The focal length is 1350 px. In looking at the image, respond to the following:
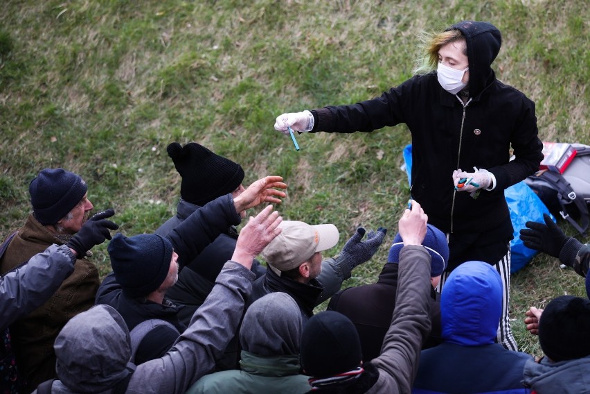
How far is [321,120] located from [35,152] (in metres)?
5.94

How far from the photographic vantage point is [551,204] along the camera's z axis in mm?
10016

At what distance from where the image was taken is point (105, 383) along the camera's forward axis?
16.7ft

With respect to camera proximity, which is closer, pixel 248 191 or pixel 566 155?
pixel 248 191

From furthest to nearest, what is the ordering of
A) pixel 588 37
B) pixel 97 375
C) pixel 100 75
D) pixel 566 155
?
pixel 100 75 → pixel 588 37 → pixel 566 155 → pixel 97 375

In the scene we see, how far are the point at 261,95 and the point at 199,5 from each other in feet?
6.78

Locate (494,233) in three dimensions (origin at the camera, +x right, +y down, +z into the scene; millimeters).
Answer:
(1131, 207, 7656)

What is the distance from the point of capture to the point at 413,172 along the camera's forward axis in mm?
7992

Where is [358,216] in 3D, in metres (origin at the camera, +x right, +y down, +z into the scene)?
(0.52, 0.16, 11.03)

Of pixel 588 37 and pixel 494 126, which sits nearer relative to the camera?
pixel 494 126

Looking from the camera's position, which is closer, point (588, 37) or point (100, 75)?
point (588, 37)

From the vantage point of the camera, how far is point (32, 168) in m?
12.7

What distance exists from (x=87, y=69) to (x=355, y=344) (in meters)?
9.65

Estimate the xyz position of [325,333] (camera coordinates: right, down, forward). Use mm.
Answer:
(109, 483, 4785)

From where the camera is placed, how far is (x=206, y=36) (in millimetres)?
13945

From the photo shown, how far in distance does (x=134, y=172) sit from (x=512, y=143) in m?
5.74

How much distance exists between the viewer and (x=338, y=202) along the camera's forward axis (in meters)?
11.3

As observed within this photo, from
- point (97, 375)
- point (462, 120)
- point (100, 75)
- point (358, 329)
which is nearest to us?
point (97, 375)

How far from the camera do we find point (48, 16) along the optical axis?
15.0 m

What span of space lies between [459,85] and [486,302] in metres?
1.90

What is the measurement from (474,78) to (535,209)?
9.23 ft

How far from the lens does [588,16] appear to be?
12008mm

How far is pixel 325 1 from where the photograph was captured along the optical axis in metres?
13.8
